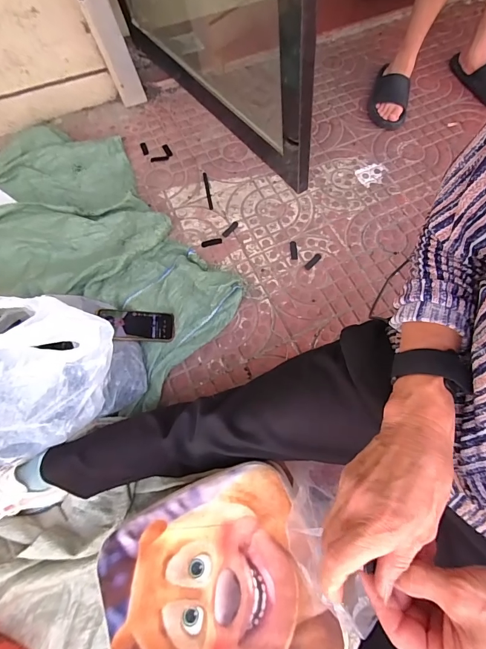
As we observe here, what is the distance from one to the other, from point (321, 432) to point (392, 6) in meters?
1.797

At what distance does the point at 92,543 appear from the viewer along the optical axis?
0.726 m

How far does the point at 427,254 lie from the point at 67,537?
0.793 meters

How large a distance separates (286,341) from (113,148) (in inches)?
31.10

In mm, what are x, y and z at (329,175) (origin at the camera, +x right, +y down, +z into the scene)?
(279, -467, 1021)

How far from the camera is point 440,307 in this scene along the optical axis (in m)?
0.285

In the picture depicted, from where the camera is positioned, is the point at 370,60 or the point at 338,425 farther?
the point at 370,60

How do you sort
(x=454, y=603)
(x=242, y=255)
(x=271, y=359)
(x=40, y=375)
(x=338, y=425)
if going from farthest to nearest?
(x=242, y=255) > (x=271, y=359) > (x=40, y=375) > (x=338, y=425) > (x=454, y=603)

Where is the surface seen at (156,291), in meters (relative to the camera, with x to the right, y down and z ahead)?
(-0.199, -0.094, 0.917)

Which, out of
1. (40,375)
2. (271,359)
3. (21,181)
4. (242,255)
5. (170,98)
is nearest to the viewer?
(40,375)

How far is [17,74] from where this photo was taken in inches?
43.08

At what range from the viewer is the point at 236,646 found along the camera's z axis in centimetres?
46.7

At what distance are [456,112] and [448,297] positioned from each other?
1246mm

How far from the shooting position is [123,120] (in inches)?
46.96

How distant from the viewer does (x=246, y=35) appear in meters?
1.381

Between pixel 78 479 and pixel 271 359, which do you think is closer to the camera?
pixel 78 479

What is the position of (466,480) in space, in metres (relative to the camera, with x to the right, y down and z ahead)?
(0.203, 0.135, 0.300)

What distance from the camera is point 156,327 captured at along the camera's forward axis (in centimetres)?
87.7

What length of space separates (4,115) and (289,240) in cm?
99.4

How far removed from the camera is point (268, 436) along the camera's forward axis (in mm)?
508

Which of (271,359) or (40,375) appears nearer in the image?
(40,375)

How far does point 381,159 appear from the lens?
3.380 ft

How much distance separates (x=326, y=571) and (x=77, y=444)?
55.3 centimetres
